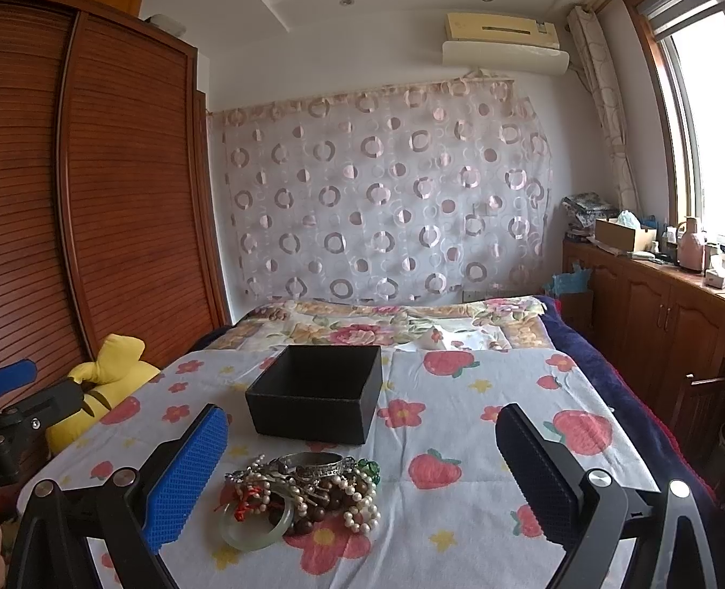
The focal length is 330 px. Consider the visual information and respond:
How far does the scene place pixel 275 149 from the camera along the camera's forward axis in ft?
6.97

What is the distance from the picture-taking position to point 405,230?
2.17 metres

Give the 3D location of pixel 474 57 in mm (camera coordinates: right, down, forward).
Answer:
(728, -1578, 1674)

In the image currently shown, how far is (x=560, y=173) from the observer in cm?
188.1

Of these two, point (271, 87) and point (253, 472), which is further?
point (271, 87)

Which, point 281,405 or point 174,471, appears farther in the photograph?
point 281,405

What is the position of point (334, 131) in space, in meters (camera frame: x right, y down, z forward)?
(-0.189, -1.108, 2.045)

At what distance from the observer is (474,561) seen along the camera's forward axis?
0.17m

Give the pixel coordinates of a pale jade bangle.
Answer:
(255, 527)

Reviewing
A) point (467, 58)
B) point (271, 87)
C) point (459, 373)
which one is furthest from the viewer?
point (271, 87)

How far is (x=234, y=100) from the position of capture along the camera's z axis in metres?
2.07

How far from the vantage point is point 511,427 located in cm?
9.0

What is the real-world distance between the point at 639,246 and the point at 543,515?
6.033 feet

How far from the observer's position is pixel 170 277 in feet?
3.77

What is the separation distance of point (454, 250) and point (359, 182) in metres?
0.78

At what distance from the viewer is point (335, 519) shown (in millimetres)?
223

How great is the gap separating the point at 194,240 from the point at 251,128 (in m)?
1.25

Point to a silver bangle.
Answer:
[312, 460]

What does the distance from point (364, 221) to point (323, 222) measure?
11.32 inches
